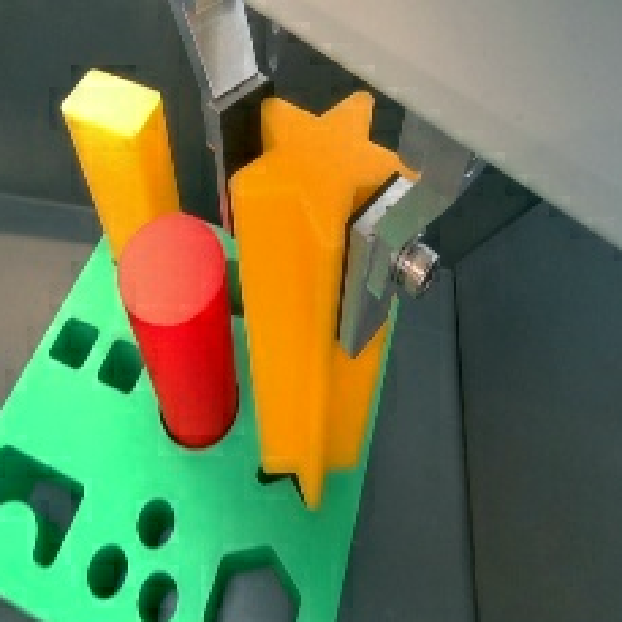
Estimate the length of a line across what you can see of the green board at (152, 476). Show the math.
True size ~ 22.8 cm
Opposite edges: (11, 393), (341, 587)
Size in pixels = sqrt((341 - 11)**2 + (587 - 393)**2) = 383 px
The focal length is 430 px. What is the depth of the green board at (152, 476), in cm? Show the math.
Depth = focal length * true size / size in pixels = 430 * 22.8 / 383 = 25.6 cm
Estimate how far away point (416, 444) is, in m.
0.33
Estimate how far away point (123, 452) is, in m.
0.26
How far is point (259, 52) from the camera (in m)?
0.31
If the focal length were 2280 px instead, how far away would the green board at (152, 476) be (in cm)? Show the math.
Depth = focal length * true size / size in pixels = 2280 * 22.8 / 383 = 135.7 cm
